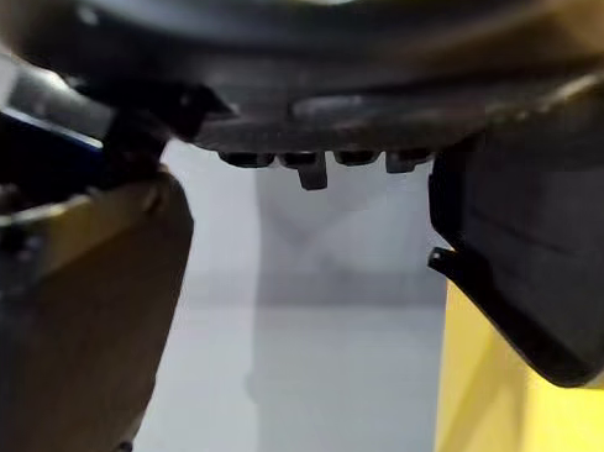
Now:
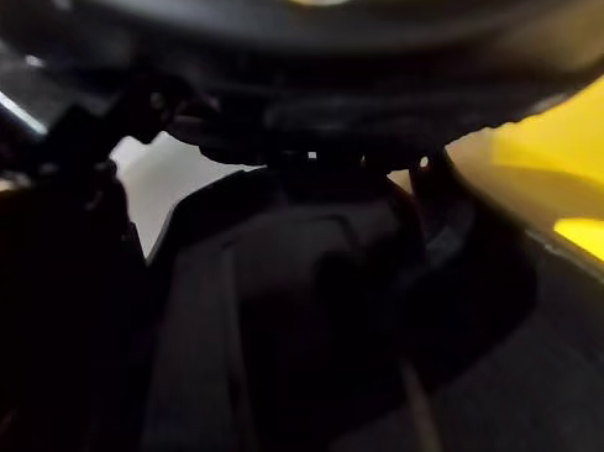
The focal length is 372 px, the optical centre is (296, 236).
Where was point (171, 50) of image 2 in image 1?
on the gripper
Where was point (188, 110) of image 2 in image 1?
on the gripper
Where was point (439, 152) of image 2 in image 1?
on the gripper
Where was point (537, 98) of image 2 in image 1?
on the gripper
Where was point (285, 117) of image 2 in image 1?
on the gripper
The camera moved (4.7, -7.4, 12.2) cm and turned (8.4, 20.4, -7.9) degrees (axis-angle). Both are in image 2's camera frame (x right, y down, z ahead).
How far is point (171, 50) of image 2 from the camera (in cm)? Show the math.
Same point in image 1: it moves with the camera, so can't triangulate
Depth by eye ~ 5.1 cm
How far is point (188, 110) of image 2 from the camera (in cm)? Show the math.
Same point in image 1: it moves with the camera, so can't triangulate
Depth by eye ~ 6.5 cm
